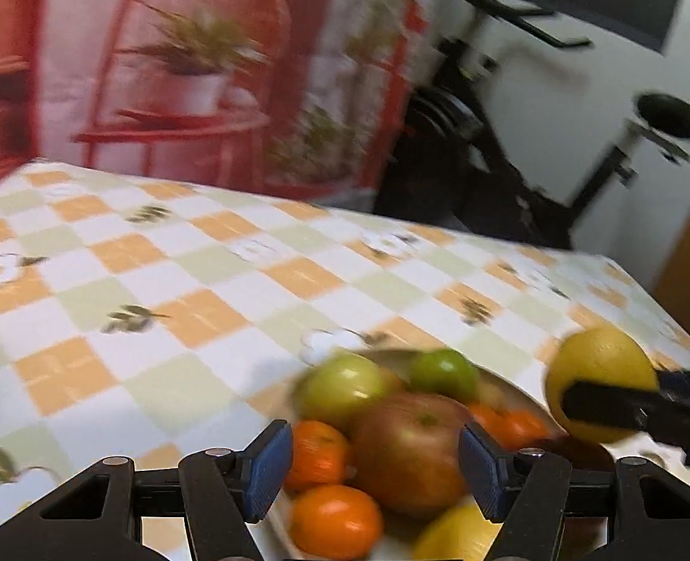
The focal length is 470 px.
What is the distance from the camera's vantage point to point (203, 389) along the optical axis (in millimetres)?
279

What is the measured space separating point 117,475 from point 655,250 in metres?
1.608

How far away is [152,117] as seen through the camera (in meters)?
0.827

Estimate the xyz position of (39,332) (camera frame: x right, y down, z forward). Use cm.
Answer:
(-21.6, 3.1, 27.9)

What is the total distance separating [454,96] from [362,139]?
0.332m

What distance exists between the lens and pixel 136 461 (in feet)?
0.725

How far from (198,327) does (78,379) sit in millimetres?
98

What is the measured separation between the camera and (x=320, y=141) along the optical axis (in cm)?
121.6

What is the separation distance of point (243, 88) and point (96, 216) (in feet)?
2.075

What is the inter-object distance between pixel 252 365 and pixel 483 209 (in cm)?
123.8

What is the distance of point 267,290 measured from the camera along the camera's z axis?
15.18 inches

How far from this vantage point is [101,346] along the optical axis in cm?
28.5

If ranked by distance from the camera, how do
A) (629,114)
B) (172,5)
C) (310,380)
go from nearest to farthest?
(310,380), (172,5), (629,114)

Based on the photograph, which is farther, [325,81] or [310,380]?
[325,81]

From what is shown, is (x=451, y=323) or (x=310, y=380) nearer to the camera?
(x=310, y=380)

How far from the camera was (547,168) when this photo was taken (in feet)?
4.795

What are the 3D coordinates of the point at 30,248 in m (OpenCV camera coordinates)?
(-0.285, -0.035, 0.355)

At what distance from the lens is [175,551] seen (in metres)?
0.183

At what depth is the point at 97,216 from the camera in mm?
429

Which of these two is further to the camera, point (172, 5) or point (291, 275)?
point (172, 5)

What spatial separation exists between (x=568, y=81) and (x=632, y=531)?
163.0 centimetres

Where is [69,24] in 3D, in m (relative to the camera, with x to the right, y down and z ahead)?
(-0.459, -0.433, 0.592)

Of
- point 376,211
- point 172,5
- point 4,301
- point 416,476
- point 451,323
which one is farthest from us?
point 376,211
